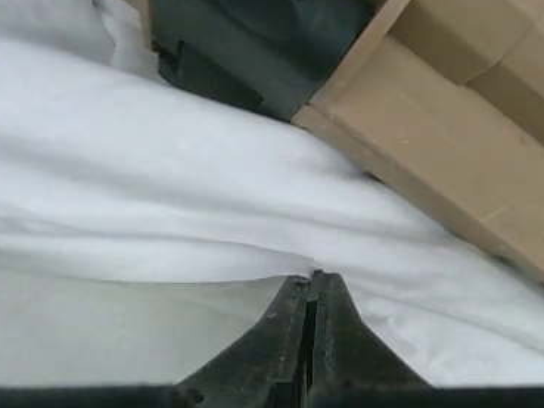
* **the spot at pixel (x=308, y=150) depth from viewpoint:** 18.2 cm.
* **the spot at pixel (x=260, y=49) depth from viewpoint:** 14.8 cm.
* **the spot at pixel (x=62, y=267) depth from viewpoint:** 19.2 cm.
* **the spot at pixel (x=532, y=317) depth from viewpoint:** 18.4 cm.
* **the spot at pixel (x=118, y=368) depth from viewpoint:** 20.1 cm.
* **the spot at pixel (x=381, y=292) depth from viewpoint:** 18.4 cm.
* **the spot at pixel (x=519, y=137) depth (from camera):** 16.0 cm.
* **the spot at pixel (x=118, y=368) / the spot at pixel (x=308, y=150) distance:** 9.8 cm.
